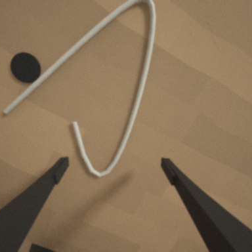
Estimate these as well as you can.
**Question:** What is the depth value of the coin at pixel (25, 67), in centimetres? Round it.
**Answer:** ~13 cm

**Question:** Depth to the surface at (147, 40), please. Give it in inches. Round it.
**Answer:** ~5 in

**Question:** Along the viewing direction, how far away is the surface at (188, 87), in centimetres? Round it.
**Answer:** ~15 cm

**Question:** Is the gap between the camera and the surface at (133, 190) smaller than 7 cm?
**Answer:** No

